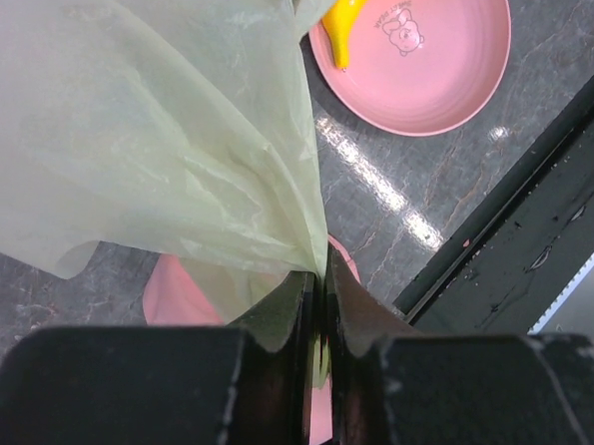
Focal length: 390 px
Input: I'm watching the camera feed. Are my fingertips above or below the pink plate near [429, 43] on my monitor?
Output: below
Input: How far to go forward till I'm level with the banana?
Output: 0.250m
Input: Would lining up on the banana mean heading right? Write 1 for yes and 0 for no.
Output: 1
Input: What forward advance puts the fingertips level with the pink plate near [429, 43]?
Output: 0.282m
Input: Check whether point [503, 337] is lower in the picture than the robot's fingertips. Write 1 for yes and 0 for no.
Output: 1
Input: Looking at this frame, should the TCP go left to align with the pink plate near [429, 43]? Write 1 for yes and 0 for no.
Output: 0
